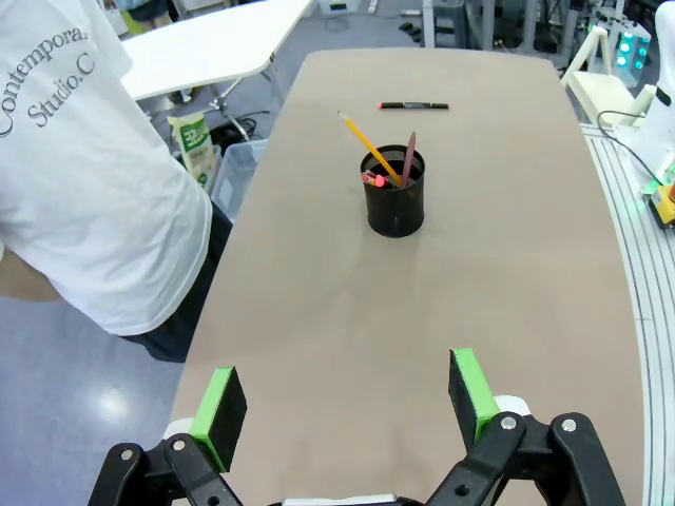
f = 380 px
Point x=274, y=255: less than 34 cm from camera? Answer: No.
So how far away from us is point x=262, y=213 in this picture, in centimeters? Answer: 59.6
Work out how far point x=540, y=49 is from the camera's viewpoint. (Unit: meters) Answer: 2.018
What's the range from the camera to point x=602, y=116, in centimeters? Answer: 81.4
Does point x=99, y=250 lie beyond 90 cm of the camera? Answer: No.
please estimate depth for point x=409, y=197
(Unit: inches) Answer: 18.3
